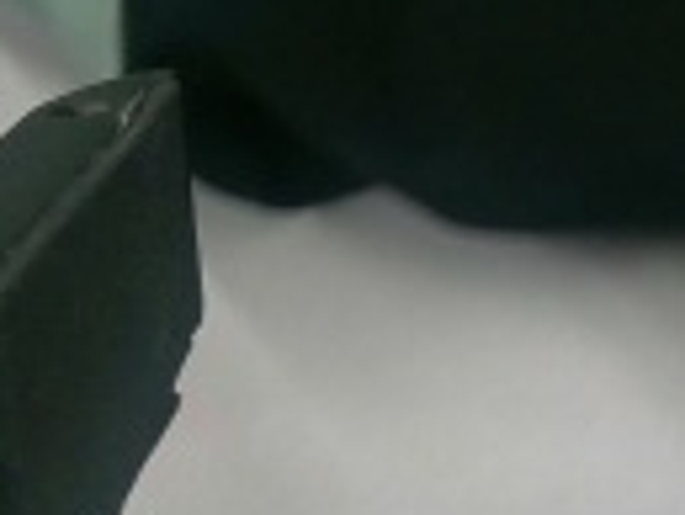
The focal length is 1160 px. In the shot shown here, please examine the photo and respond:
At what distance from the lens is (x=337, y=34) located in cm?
15.3

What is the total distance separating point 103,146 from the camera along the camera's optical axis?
91mm

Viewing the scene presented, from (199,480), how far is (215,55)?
63mm

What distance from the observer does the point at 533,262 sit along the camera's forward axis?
0.167 m

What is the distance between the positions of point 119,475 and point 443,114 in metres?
0.077

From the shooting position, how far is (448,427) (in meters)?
0.163

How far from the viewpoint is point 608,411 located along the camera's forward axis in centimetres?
15.4

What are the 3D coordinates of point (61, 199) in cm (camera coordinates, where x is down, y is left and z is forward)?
(-0.4, 1.9, 8.4)

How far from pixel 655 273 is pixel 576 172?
0.019 metres

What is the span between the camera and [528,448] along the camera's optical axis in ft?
0.515

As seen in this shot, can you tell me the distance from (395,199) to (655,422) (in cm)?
5.5

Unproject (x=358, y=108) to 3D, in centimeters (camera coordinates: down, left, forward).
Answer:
(-2.0, -0.3, 15.7)

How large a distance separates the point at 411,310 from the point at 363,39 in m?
0.042

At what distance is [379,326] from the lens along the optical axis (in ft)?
0.571

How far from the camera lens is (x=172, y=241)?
0.101 metres

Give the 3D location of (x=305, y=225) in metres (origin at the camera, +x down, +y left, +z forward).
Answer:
(-0.005, 0.005, 0.187)

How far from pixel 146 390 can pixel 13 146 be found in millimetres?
22

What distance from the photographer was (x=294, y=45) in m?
0.154
